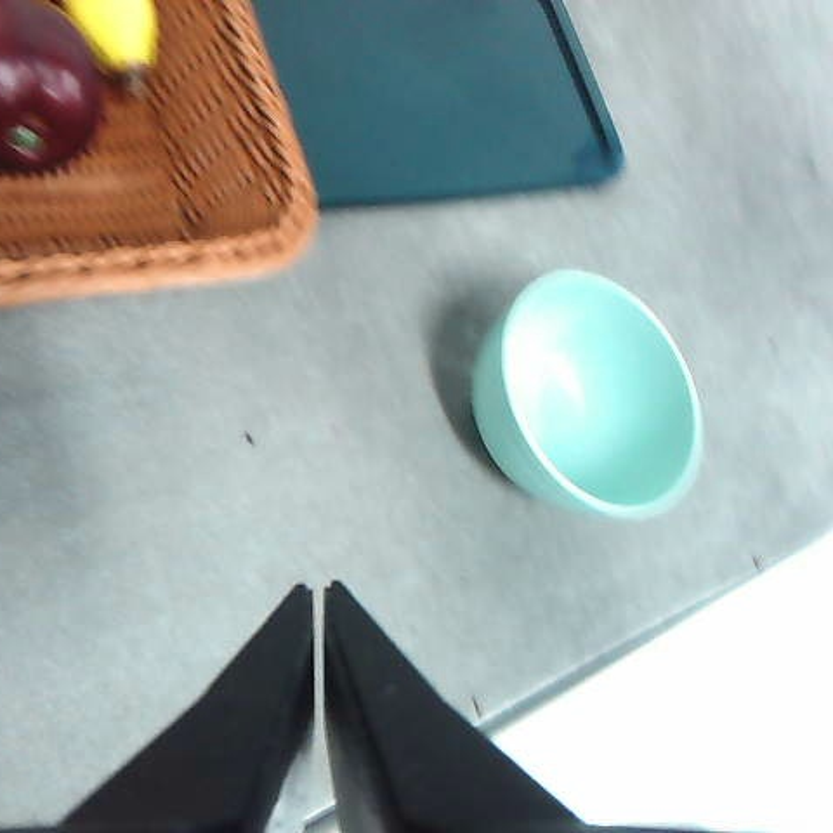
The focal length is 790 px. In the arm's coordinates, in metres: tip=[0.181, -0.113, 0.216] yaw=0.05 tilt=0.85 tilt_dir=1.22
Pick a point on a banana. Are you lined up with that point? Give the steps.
Banana: pixel (118, 26)
Going straight down, the gripper lands at: (108, 695)
Gap right in the image ≈ -0.032 m
Gap up in the image ≈ 0.251 m
Image right, in the arm's axes = (cos(yaw), sin(yaw)) = (cos(0.05), sin(0.05)) = (0.999, 0.050)
Image up, in the arm's axes = (-sin(yaw), cos(yaw)) = (-0.050, 0.999)
Move = gap right * image right + gap up * image up = -0.032 * (0.999, 0.050) + 0.251 * (-0.050, 0.999) = (-0.045, 0.249) m
New position = tip + move = (0.181, -0.113) + (-0.045, 0.249) = (0.136, 0.136) m
Length of the move = sqrt((-0.045)^2 + 0.249^2) = 0.253 m
Lined up (within 0.02 m)? 0.253 >= 0.02, so no
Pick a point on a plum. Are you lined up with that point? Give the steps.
Plum: pixel (14, 103)
Going straight down, the gripper lands at: (108, 695)
Gap right in the image ≈ -0.063 m
Gap up in the image ≈ 0.192 m
Image right, in the arm's axes = (cos(yaw), sin(yaw)) = (cos(0.05), sin(0.05)) = (0.999, 0.050)
Image up, in the arm's axes = (-sin(yaw), cos(yaw)) = (-0.050, 0.999)
Move = gap right * image right + gap up * image up = -0.063 * (0.999, 0.050) + 0.192 * (-0.050, 0.999) = (-0.073, 0.189) m
New position = tip + move = (0.181, -0.113) + (-0.073, 0.189) = (0.108, 0.076) m
Length of the move = sqrt((-0.073)^2 + 0.189^2) = 0.203 m
Lined up (within 0.02 m)? 0.203 >= 0.02, so no
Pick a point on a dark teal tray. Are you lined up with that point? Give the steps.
Dark teal tray: pixel (446, 96)
Going straight down, the gripper lands at: (108, 695)
Gap right in the image ≈ 0.158 m
Gap up in the image ≈ 0.332 m
Image right, in the arm's axes = (cos(yaw), sin(yaw)) = (cos(0.05), sin(0.05)) = (0.999, 0.050)
Image up, in the arm's axes = (-sin(yaw), cos(yaw)) = (-0.050, 0.999)
Move = gap right * image right + gap up * image up = 0.158 * (0.999, 0.050) + 0.332 * (-0.050, 0.999) = (0.141, 0.340) m
New position = tip + move = (0.181, -0.113) + (0.141, 0.340) = (0.322, 0.227) m
Length of the move = sqrt(0.141^2 + 0.340^2) = 0.368 m
Lined up (within 0.02 m)? 0.368 >= 0.02, so no
